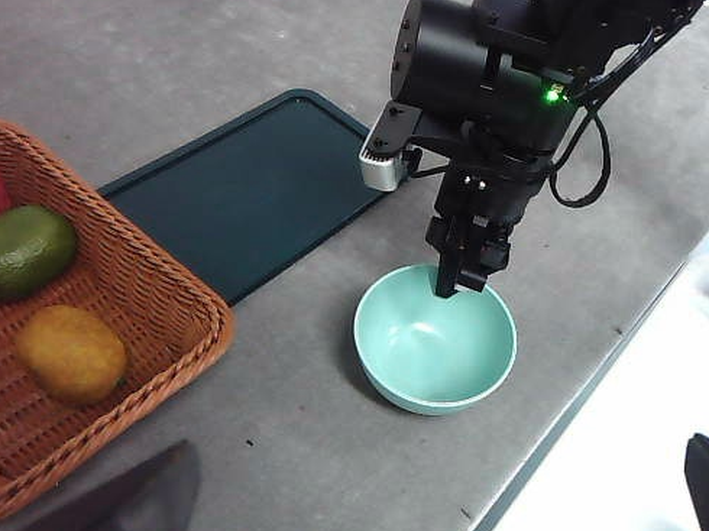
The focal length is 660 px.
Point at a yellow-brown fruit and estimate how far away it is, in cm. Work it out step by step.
Location: (73, 353)
Edges: (34, 314), (110, 391)
Span in the image = √((110 - 34)² + (391 - 314)²) = 108 px
Actual span ≈ 7.0 cm
Depth = focal length × actual span / span in the image = 660 × 7.0 / 108 = 42.8 cm
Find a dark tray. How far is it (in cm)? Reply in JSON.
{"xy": [255, 188], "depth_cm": 60.1}
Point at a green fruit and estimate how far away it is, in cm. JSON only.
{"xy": [19, 252], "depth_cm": 45.4}
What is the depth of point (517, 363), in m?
0.54
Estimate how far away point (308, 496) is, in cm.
44.5
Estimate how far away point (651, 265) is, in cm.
63.6
